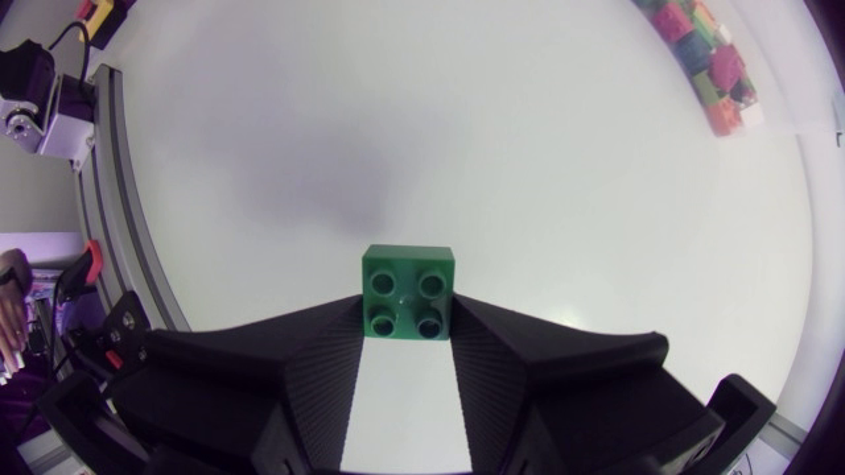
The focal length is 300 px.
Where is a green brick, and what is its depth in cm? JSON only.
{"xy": [408, 290], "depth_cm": 9.6}
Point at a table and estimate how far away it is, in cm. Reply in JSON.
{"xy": [395, 119], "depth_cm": 17.9}
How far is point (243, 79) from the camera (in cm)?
18.6
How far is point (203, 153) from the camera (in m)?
0.187
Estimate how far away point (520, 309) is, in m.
0.174
